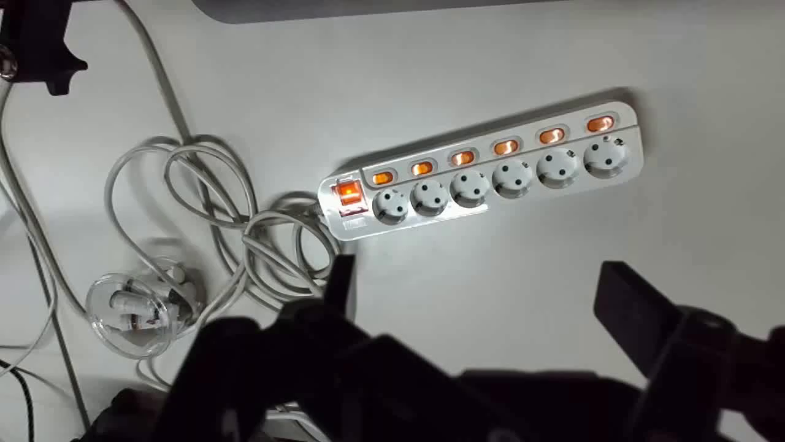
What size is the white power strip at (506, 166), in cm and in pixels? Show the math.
Physical span ≈ 31.5 cm
Endpoints: (322, 208), (640, 136)
Span in the image = √((640 − 322)² + (208 − 136)²) = 326 px
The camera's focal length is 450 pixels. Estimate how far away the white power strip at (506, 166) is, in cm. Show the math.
Distance = focal length × physical span / span in the image = 450 × 31.5 / 326 = 43.5 cm
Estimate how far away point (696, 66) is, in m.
0.410
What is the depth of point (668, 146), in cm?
43.7
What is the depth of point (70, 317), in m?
0.669
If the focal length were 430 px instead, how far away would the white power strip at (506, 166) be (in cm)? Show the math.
Distance = focal length × physical span / span in the image = 430 × 31.5 / 326 = 41.5 cm
